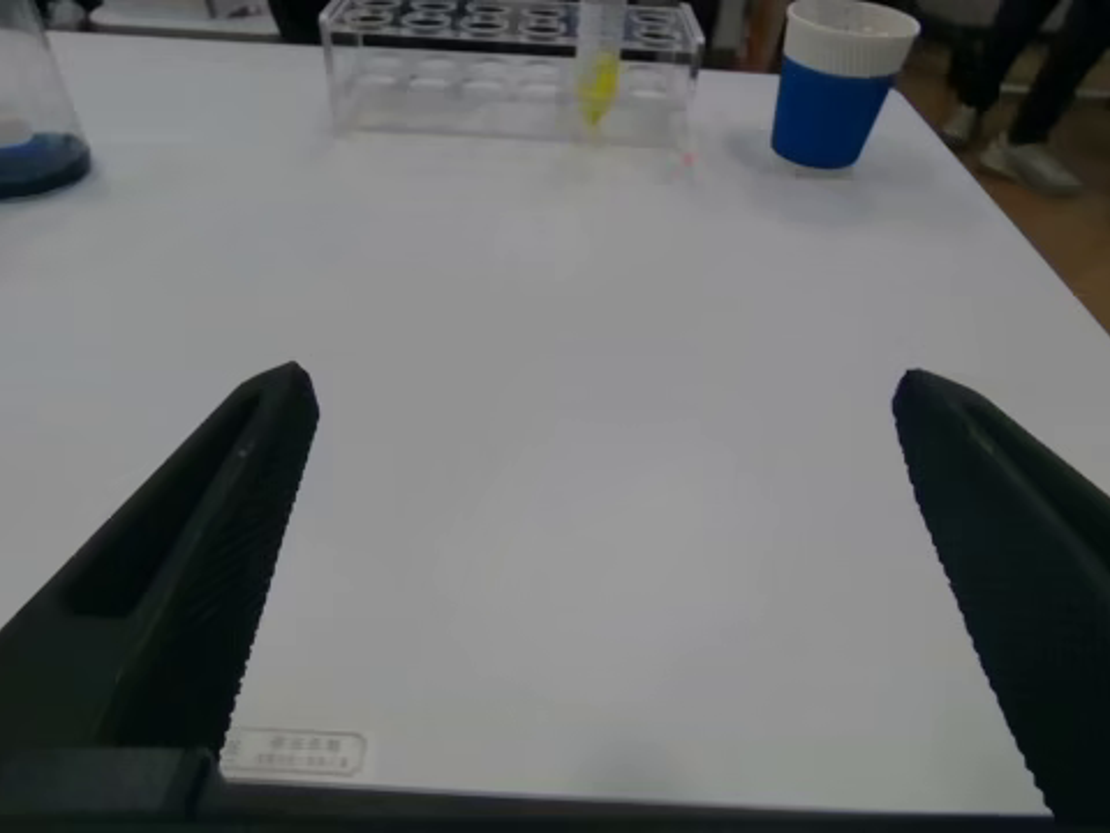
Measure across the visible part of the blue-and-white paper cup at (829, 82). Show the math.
Real size ≈ 6.2 cm
Endpoints: (783, 75), (885, 92)
Size in pixels = sqrt((885 - 783)^2 + (92 - 75)^2) = 103 px
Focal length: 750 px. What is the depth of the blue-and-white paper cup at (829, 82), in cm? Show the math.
Depth = focal length * real size / size in pixels = 750 * 6.2 / 103 = 45.1 cm
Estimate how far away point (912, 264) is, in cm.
41.8
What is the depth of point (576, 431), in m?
0.31
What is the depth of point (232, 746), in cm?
20.7
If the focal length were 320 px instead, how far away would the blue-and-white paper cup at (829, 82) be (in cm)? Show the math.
Depth = focal length * real size / size in pixels = 320 * 6.2 / 103 = 19.3 cm
